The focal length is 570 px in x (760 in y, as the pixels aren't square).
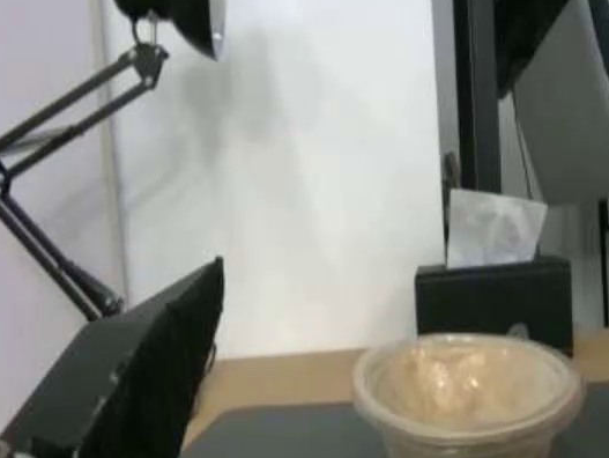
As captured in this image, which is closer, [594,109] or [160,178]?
[160,178]

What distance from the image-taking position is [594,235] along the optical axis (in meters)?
2.735

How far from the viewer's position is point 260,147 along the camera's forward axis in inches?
36.90

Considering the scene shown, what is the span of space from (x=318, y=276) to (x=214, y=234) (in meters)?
0.180

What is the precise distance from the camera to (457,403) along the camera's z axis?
0.434m

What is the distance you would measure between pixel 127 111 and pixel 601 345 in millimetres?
785

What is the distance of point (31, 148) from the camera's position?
81.6cm

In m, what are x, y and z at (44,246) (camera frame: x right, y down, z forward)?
(-0.336, 0.020, 0.796)

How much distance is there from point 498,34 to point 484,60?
3.96 inches

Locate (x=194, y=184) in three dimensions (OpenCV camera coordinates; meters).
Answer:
(-0.175, -0.052, 0.964)

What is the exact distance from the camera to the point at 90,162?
3.173 feet

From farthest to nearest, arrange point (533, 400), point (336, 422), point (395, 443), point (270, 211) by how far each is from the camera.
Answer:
point (270, 211) → point (336, 422) → point (533, 400) → point (395, 443)

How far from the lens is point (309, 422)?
572 millimetres

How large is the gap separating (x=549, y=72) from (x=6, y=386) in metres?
1.691

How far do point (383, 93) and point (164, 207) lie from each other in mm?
385

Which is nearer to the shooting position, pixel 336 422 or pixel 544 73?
pixel 336 422

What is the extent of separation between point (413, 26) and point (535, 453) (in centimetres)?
66.9

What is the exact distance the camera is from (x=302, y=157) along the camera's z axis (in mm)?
920

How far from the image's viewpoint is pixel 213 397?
0.727 meters

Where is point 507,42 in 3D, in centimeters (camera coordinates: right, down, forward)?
(38.6, -26.7, 104.5)

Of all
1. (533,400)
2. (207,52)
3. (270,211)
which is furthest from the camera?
(270,211)

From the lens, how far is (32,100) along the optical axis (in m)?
0.987

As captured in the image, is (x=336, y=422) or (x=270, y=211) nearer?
(x=336, y=422)
